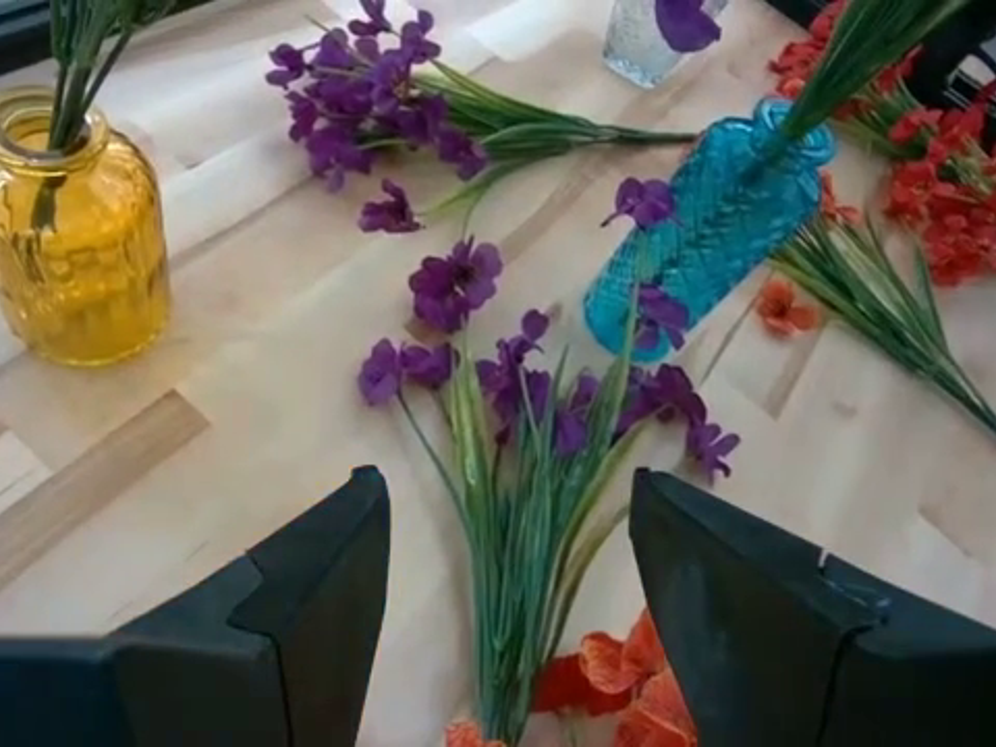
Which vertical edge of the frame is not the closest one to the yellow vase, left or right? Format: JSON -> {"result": "right"}
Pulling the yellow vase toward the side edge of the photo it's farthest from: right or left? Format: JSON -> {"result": "right"}
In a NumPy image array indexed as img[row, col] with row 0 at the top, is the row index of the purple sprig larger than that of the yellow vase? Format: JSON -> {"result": "yes"}
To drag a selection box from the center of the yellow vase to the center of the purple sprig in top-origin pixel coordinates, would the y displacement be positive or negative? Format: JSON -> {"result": "positive"}
